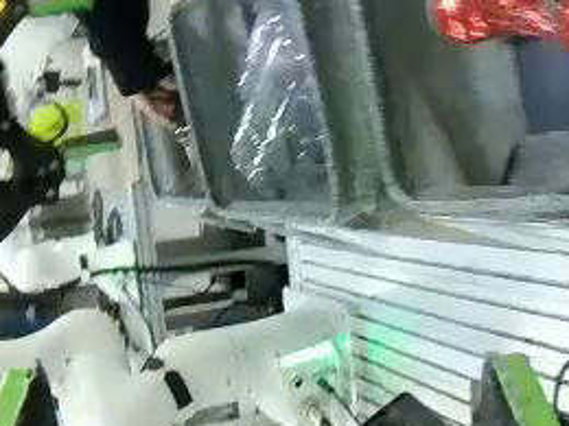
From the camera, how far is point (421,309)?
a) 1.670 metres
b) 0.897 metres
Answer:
b
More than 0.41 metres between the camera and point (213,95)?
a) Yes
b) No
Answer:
a
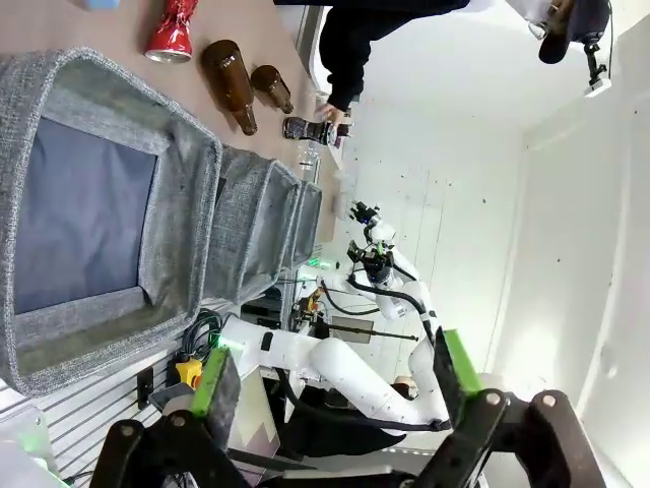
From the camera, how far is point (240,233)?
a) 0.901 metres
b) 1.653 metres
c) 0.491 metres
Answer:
c
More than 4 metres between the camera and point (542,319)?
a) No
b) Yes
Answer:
a
